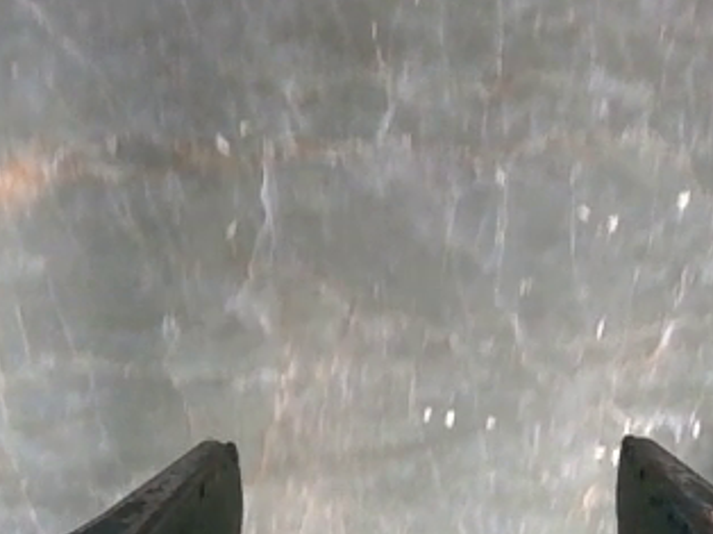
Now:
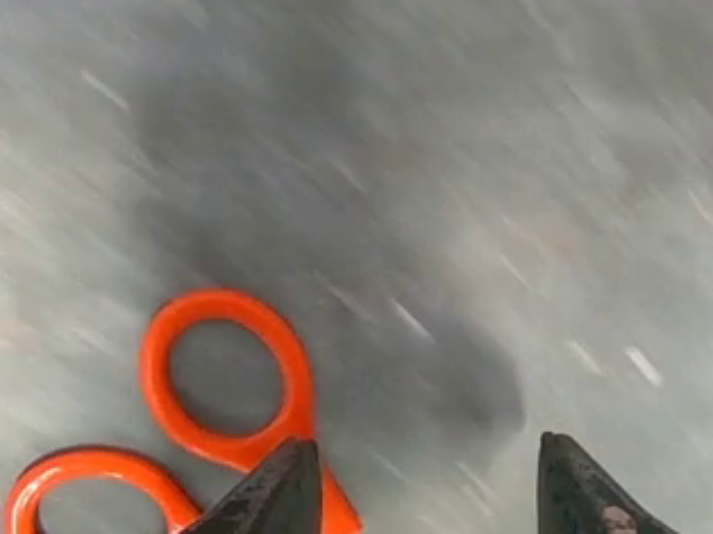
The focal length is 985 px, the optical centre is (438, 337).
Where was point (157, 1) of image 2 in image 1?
out of view
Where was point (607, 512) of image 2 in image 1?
on the gripper
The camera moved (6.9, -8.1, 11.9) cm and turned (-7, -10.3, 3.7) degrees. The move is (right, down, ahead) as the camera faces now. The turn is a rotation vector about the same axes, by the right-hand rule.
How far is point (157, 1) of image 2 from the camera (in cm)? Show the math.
In image 1: out of view, so can't triangulate
Depth ≈ 13.0 cm
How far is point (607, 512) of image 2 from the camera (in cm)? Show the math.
In image 1: it moves with the camera, so can't triangulate
Depth ≈ 10.8 cm
